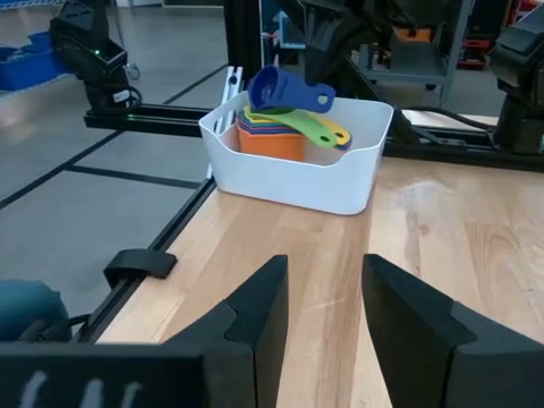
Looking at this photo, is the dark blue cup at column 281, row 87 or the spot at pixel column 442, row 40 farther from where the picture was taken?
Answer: the spot at pixel column 442, row 40
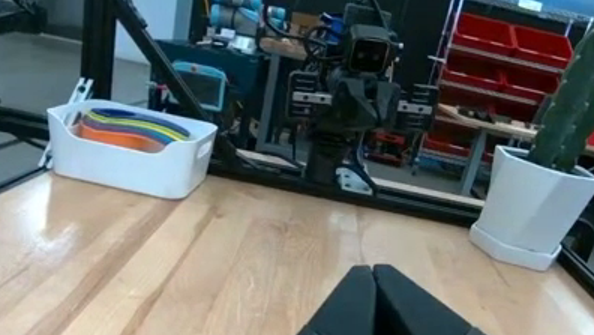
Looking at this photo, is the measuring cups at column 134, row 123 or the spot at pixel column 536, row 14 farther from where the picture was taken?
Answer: the spot at pixel column 536, row 14
